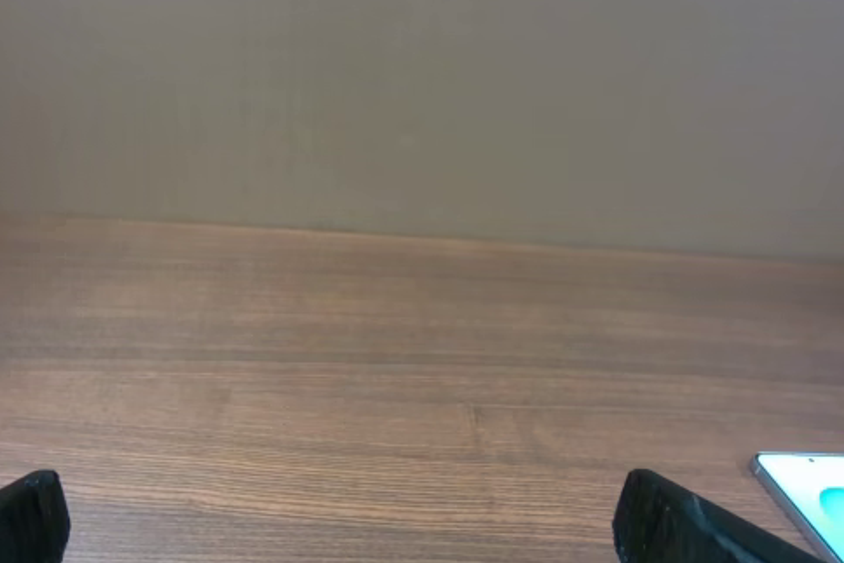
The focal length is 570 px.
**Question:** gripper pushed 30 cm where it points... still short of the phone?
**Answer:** no

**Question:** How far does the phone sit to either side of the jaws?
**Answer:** Just about 28 cm to the right.

